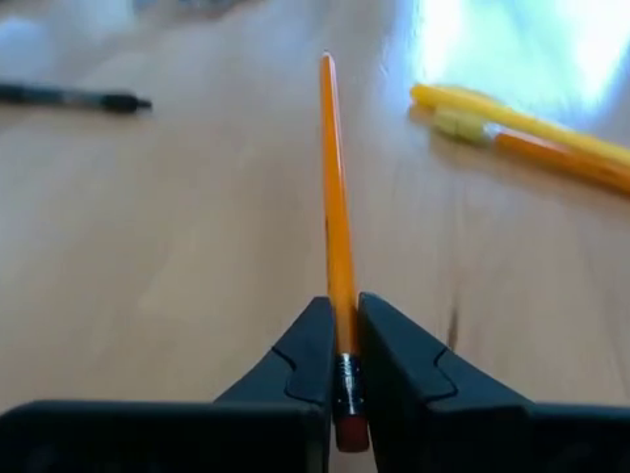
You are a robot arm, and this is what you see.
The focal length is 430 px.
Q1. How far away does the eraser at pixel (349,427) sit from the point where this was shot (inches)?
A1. It's about 3.0 in away.

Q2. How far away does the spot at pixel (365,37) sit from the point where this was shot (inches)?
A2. It's about 13.4 in away.

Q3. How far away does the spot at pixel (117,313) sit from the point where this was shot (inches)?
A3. It's about 5.4 in away.

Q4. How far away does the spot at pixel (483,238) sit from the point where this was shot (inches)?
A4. It's about 6.6 in away.

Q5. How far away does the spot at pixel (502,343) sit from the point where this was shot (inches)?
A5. It's about 5.2 in away.

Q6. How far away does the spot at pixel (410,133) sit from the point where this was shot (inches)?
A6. It's about 9.0 in away.

